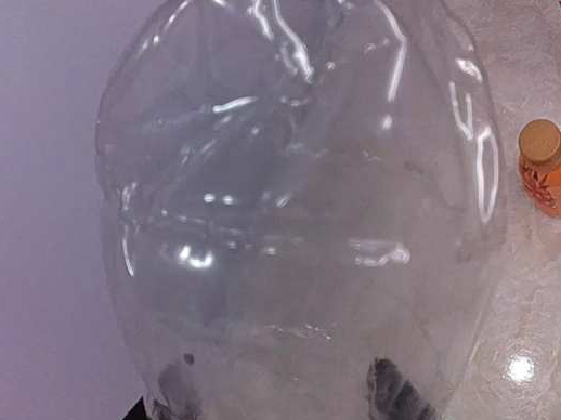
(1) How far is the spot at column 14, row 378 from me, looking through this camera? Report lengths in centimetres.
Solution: 46.3 centimetres
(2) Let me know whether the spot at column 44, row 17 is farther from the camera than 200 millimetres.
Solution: yes
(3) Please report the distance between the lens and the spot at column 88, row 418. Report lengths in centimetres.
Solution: 54.4 centimetres
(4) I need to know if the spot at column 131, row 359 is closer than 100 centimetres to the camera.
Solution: yes
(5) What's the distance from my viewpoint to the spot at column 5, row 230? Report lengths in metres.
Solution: 0.454 metres
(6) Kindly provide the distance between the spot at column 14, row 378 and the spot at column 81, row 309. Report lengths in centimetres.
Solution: 17.1 centimetres
